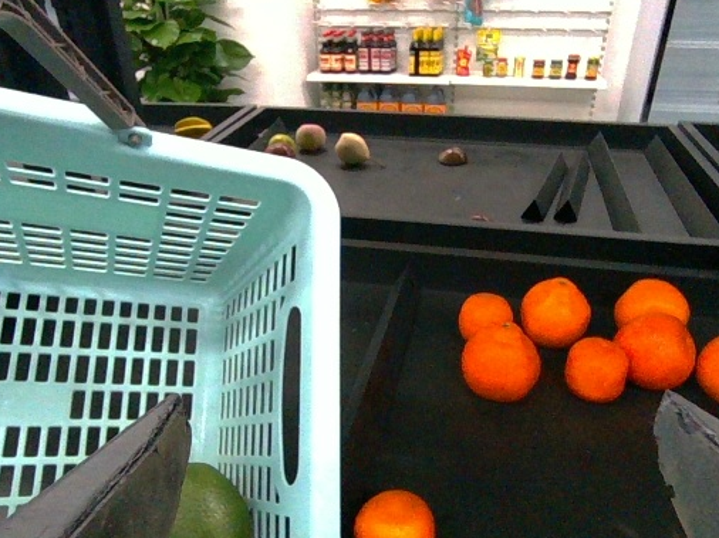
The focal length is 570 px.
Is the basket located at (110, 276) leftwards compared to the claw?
Yes.
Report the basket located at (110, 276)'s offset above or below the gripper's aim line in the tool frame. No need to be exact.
Down by 16 centimeters.
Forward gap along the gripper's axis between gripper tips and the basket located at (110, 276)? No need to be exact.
32 centimeters.
